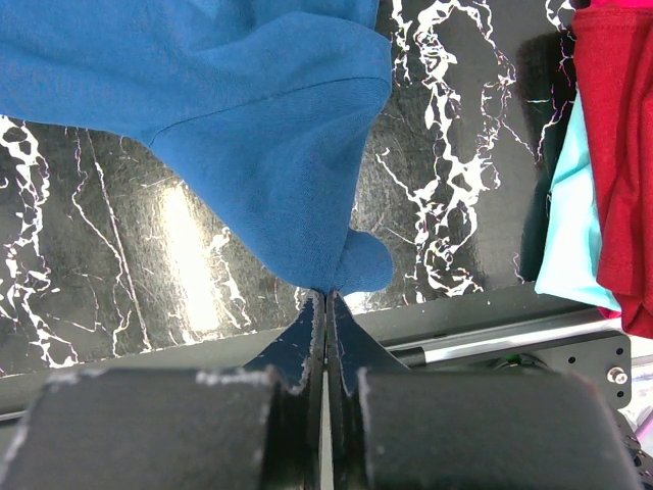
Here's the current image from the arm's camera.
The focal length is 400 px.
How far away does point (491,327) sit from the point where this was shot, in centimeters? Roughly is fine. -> 34 centimeters
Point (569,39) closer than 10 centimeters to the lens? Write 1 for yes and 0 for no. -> 0
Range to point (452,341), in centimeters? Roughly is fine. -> 33 centimeters
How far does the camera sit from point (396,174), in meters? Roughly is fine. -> 0.30 meters
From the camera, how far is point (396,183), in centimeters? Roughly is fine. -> 30 centimeters
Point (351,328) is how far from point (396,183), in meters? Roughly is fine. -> 0.21 meters
